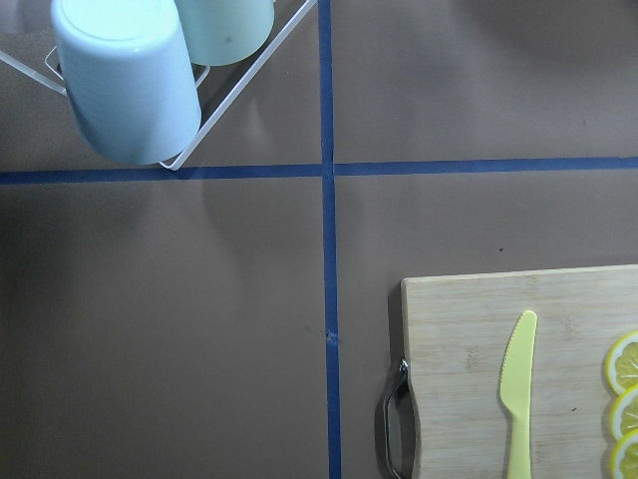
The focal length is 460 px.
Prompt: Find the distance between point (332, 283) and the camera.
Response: Somewhere near 14.4 inches.

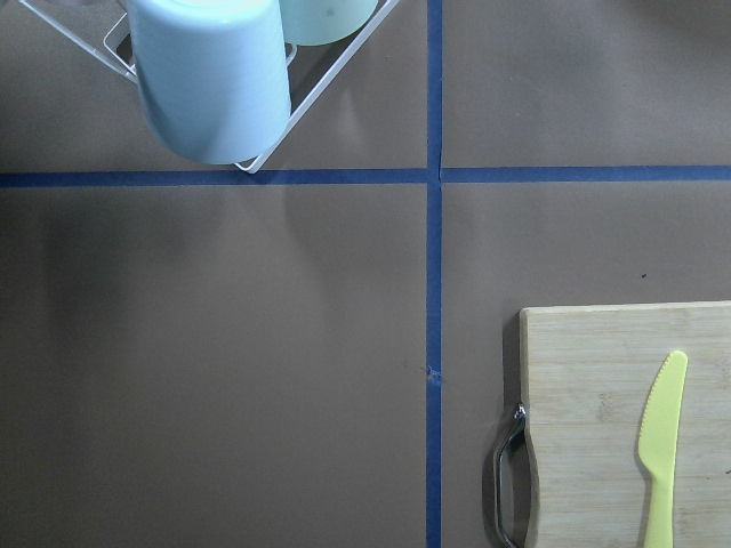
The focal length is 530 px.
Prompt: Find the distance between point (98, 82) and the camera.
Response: Somewhere near 14.0 inches.

